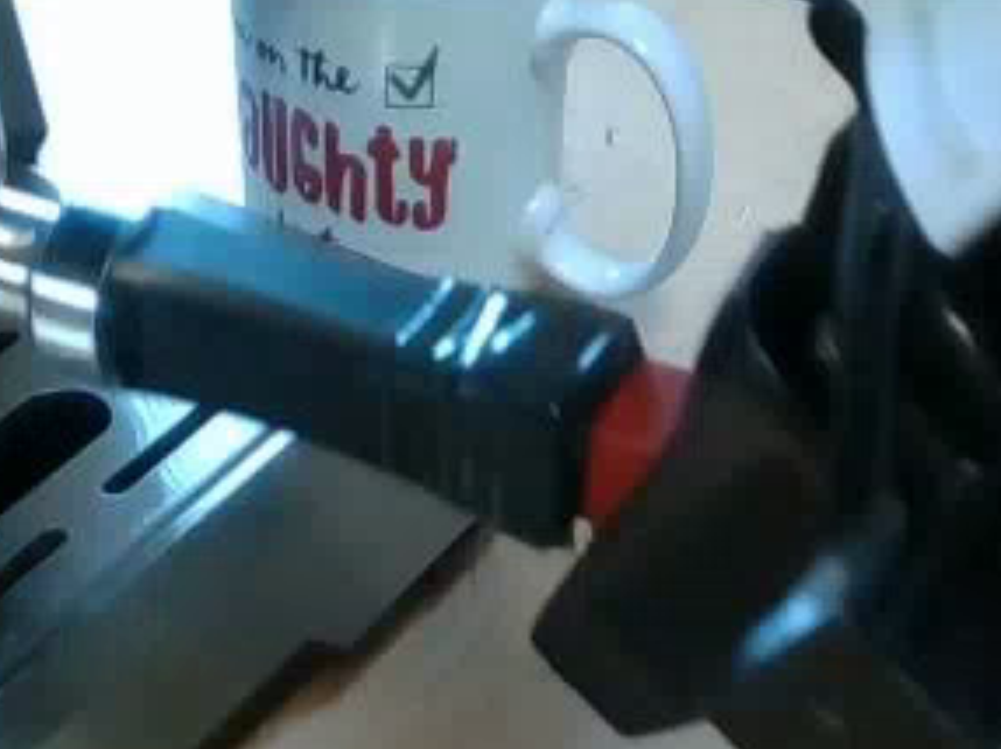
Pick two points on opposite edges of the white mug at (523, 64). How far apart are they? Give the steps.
Actual span ≈ 10.7 cm
Edges: (239, 64), (694, 64)
Apparent span = 694 - 239 = 455 px
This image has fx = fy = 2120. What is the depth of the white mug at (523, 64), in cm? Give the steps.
Depth = focal length * actual span / apparent span = 2120 * 10.7 / 455 = 49.9 cm
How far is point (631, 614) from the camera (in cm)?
25.9
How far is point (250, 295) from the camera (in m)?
0.285
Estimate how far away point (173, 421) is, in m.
0.409
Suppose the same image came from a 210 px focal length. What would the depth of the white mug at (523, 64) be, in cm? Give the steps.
Depth = focal length * actual span / apparent span = 210 * 10.7 / 455 = 4.9 cm
